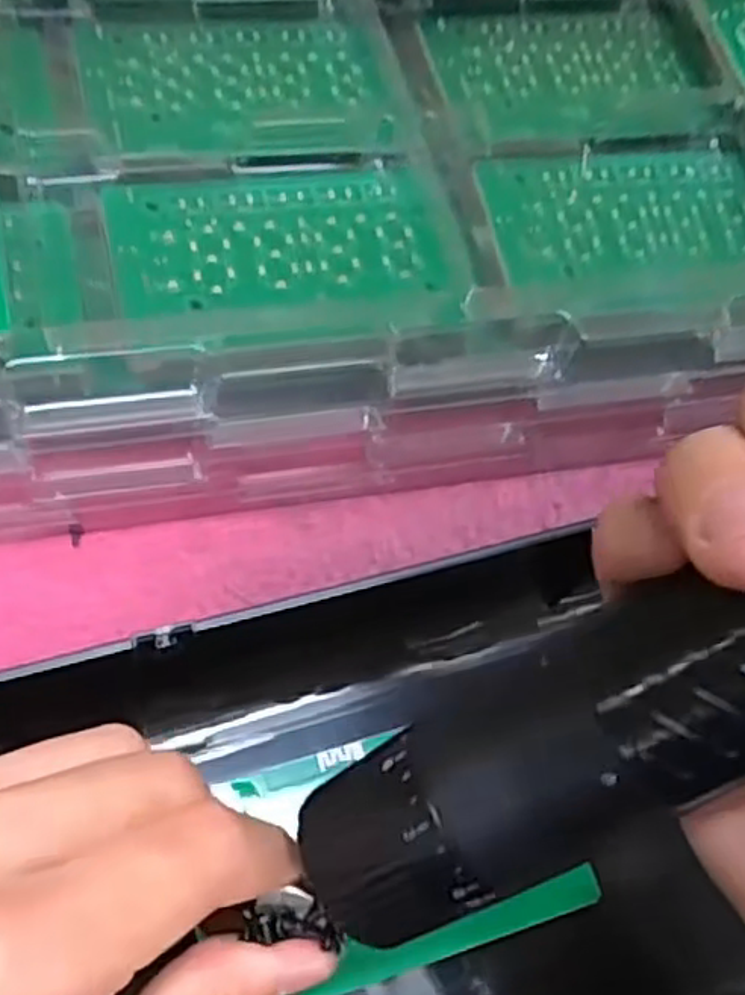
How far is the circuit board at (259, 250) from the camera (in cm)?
27.5
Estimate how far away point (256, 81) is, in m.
0.288
